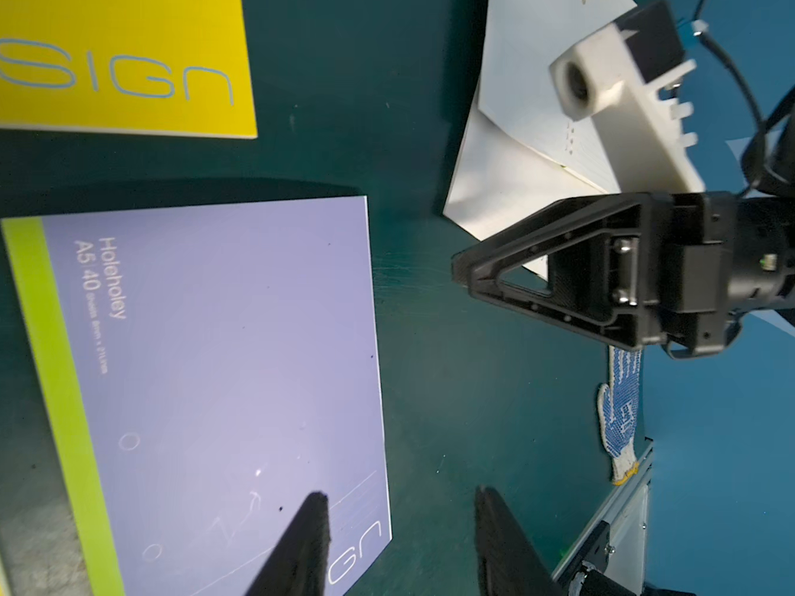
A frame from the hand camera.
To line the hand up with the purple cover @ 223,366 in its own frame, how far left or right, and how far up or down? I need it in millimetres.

Left: 81 mm, down: 31 mm.

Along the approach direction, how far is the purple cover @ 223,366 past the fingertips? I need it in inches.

3.1 in.

